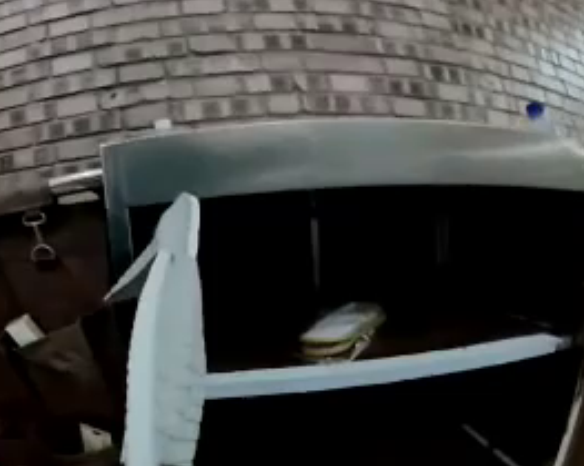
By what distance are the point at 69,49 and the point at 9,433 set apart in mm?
937

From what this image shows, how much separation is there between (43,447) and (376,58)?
121.3 centimetres

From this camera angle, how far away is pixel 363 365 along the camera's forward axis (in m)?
0.459

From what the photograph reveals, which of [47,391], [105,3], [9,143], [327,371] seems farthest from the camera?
[105,3]

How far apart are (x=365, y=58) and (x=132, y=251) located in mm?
919

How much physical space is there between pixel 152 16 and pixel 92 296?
816 millimetres

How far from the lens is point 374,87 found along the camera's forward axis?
3.270 ft

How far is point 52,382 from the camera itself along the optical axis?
0.304m

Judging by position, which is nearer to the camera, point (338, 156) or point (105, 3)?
point (338, 156)

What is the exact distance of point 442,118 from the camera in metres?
1.068

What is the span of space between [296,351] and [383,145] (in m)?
0.303

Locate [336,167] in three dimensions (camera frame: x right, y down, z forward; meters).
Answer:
(0.051, -0.073, 0.404)

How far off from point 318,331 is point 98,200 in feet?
1.224

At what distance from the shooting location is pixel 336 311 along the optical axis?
1.980 feet

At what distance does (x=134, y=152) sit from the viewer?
0.347 metres

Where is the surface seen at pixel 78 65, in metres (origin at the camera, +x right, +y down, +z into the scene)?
(-0.511, -0.475, 0.741)

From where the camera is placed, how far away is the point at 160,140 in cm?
35.4

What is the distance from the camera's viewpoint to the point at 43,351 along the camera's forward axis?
293 mm

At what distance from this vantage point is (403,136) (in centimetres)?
43.0

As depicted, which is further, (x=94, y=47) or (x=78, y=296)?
(x=94, y=47)

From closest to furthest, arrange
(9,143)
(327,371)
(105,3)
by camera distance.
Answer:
(327,371), (9,143), (105,3)

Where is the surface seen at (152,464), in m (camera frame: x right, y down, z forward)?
(-0.037, 0.069, 0.079)

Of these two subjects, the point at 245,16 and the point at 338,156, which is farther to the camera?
the point at 245,16
